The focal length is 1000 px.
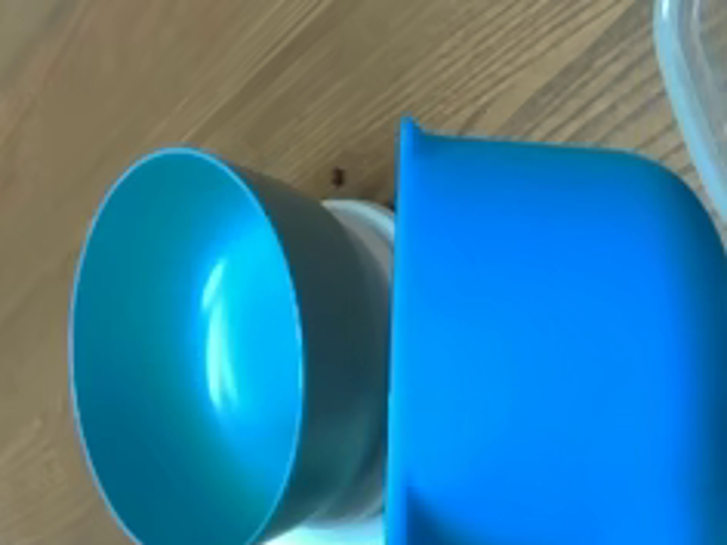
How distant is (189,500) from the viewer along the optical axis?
0.440 metres

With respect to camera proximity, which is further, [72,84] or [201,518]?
[72,84]

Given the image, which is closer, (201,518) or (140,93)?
(201,518)

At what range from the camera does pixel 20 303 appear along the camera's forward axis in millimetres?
734

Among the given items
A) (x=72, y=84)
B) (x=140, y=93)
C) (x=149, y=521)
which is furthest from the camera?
(x=72, y=84)

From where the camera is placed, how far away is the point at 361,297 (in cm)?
37.8

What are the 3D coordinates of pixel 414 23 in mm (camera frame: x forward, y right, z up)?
(453, 24, 110)

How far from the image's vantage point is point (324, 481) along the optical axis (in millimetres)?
366

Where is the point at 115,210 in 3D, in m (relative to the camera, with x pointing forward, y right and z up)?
(0.440, -0.105, 0.026)

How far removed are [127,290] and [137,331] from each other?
2.0 cm

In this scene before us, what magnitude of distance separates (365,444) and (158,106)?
30.1cm

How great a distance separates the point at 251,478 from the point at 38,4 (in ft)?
1.340

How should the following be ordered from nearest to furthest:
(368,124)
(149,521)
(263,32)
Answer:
(149,521) → (368,124) → (263,32)

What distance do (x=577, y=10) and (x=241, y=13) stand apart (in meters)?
0.219

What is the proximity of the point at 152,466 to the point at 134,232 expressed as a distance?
0.345 feet

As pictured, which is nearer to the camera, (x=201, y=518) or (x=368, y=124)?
(x=201, y=518)

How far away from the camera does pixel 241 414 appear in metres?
0.468

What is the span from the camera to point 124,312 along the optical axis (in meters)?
0.467

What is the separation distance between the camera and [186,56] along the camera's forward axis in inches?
23.08

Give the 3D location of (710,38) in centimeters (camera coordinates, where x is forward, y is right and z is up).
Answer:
(27.9, 9.7, 6.5)

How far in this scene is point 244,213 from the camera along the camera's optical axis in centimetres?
44.5

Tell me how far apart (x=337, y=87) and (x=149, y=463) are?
197 millimetres

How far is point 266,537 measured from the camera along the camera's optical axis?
364 millimetres
